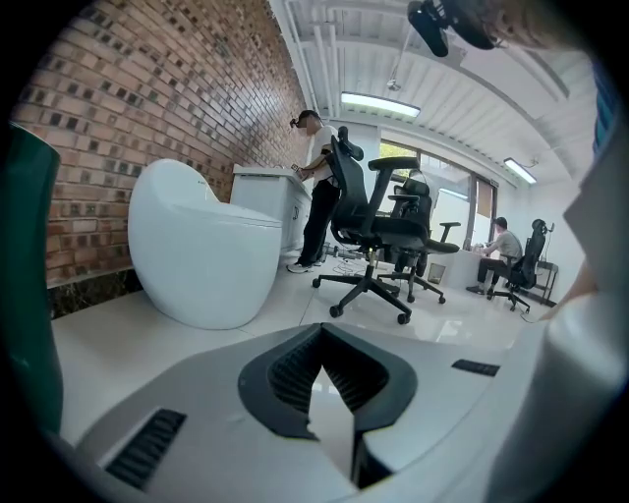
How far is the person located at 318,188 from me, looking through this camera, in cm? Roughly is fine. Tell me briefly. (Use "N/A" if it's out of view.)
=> Approximately 122 centimeters.
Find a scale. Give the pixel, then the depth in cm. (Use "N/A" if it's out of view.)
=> N/A
